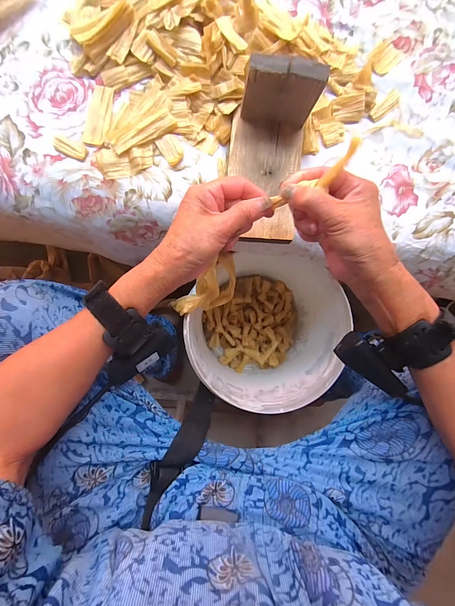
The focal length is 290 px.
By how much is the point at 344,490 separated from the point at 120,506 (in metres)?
0.23

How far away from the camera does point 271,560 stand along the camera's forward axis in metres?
0.22

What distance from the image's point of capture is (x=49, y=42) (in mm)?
336

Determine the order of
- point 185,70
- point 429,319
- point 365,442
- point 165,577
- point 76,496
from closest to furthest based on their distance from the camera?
point 165,577 < point 429,319 < point 76,496 < point 365,442 < point 185,70

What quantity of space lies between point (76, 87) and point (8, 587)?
17.81 inches

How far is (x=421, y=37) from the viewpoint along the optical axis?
13.86 inches

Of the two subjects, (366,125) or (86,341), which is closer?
(86,341)

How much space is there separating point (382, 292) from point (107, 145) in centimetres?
34.0

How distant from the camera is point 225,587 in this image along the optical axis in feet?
0.61

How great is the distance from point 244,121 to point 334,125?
11.2cm

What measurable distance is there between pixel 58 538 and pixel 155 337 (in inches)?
8.25

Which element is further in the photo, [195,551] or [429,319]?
[429,319]

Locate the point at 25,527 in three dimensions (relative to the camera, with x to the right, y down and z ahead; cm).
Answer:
(-13.1, 14.7, 18.7)

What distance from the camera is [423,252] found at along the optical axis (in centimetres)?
36.4

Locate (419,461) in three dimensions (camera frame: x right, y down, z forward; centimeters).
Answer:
(19.1, 15.8, 28.5)

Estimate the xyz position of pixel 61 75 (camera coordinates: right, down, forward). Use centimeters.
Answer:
(-19.4, -26.7, 33.5)

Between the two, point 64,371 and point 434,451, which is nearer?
point 64,371

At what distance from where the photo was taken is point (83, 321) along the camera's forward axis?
0.766 ft

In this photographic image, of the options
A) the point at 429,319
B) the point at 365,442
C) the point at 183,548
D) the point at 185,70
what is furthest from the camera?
the point at 185,70

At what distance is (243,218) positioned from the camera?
254 millimetres

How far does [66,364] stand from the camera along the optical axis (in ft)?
0.74

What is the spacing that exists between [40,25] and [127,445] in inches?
19.34

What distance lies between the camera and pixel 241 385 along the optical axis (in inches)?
21.08
